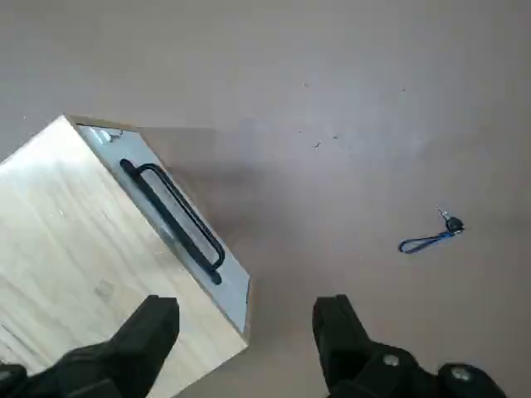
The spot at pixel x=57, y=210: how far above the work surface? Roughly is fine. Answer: Its height is 21 cm.
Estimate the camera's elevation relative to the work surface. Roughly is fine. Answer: It's 57 cm up.
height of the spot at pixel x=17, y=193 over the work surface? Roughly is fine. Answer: Its height is 21 cm.
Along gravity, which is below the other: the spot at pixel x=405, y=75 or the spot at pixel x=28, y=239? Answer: It's the spot at pixel x=405, y=75.
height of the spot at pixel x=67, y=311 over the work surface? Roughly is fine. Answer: Its height is 21 cm.
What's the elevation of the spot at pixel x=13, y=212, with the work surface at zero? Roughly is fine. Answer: Its height is 21 cm.
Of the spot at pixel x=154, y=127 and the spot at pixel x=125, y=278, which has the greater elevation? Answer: The spot at pixel x=125, y=278 is higher.
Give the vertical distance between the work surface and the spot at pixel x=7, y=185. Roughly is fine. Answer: Its height is 21 cm.
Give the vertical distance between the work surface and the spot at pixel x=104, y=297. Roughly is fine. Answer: Its height is 21 cm.
